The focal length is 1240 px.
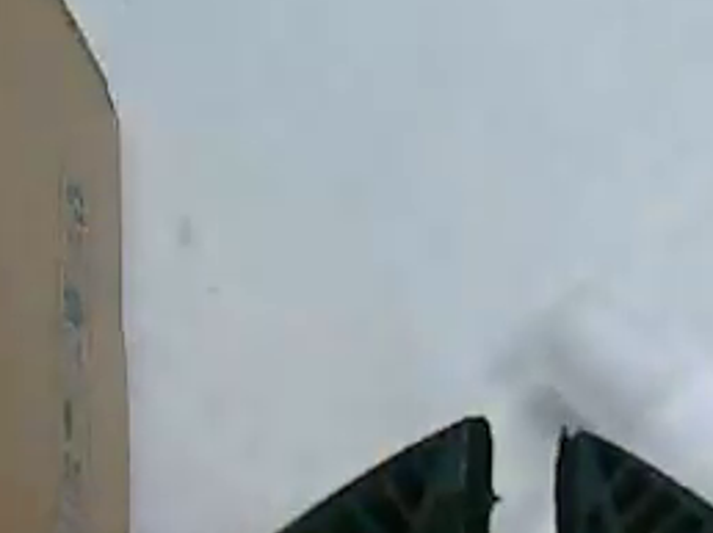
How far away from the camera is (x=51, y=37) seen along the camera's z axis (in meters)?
0.235

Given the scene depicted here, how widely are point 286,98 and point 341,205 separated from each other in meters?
0.033

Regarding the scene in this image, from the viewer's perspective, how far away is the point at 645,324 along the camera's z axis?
0.687ft

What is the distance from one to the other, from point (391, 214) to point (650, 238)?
0.050 m

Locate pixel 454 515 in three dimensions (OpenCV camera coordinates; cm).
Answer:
(1.0, 2.5, 12.6)

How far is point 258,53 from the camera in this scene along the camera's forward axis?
27.3 cm

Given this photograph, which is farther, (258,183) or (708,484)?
(258,183)

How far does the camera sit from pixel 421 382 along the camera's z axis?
0.216m

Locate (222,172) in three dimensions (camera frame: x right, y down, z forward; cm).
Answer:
(-2.6, -1.8, 25.5)

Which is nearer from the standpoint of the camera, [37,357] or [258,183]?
[37,357]

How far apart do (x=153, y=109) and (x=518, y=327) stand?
9.6 cm

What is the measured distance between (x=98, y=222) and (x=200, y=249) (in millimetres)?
19

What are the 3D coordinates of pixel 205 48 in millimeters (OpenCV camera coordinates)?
(-31, -46, 277)

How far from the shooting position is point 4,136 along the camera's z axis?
0.664 ft

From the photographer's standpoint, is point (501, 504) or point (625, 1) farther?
point (625, 1)

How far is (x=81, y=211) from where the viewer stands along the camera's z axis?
22.7cm

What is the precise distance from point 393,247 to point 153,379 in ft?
0.160

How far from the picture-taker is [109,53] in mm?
282

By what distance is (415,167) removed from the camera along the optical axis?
24.5cm

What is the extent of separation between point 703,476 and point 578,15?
0.389 ft

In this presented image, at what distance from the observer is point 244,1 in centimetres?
28.4
